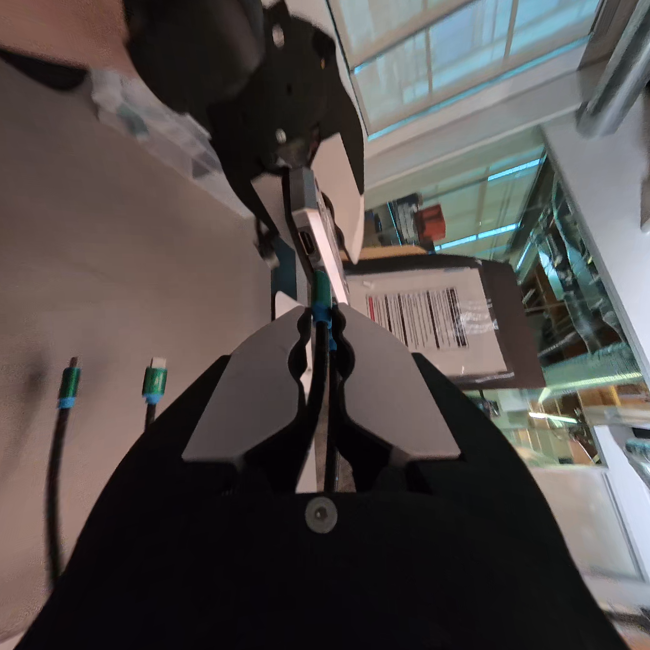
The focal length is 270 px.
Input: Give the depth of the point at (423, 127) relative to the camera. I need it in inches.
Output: 120.1in.
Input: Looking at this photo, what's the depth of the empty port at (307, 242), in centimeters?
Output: 14.7cm.
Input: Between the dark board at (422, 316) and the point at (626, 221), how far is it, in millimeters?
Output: 3030mm.
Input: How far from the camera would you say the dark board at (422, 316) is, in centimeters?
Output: 53.5cm.
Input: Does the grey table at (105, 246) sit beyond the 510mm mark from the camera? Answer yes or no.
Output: No.
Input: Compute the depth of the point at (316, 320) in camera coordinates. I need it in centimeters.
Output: 13.6cm.
